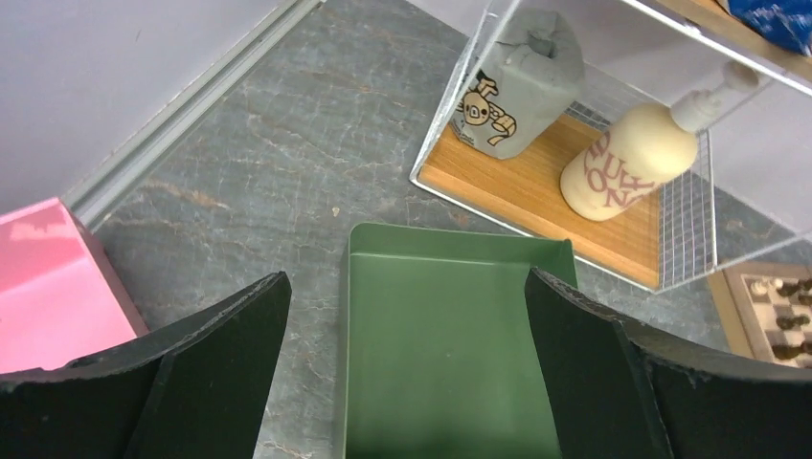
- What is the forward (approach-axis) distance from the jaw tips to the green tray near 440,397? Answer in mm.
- Still 30 millimetres.
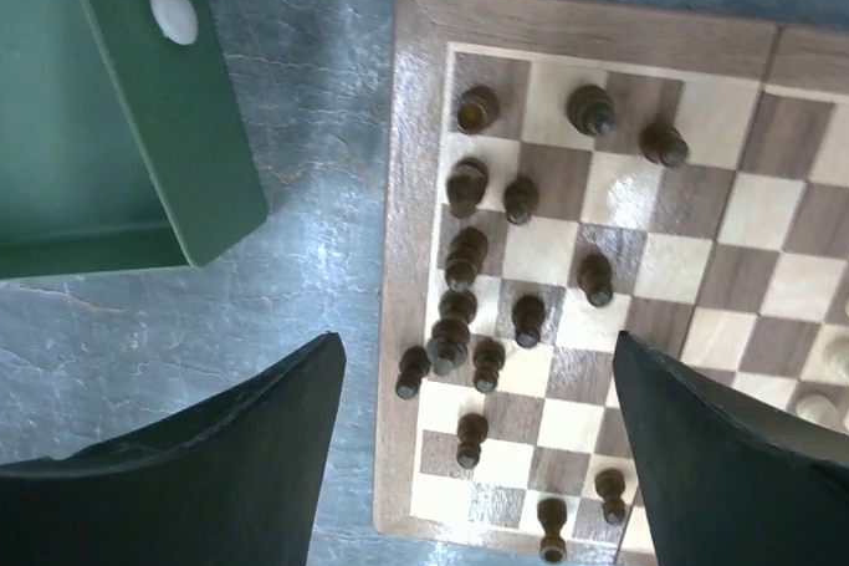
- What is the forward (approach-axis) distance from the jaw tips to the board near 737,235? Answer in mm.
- Still 77 millimetres.
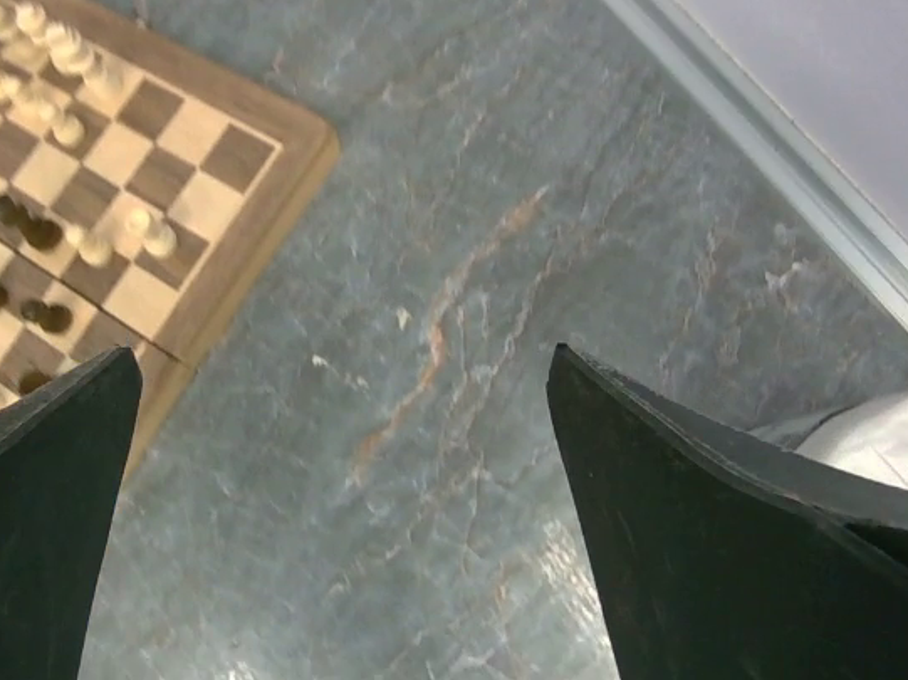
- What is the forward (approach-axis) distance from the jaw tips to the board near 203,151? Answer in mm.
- Still 214 millimetres.
